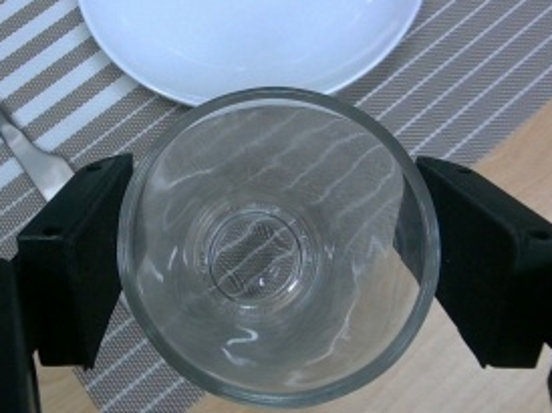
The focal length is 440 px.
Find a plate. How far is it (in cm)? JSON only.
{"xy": [226, 11], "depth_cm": 24.7}
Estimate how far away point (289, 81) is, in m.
0.229
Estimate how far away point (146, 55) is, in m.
0.236
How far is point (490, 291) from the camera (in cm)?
7.6
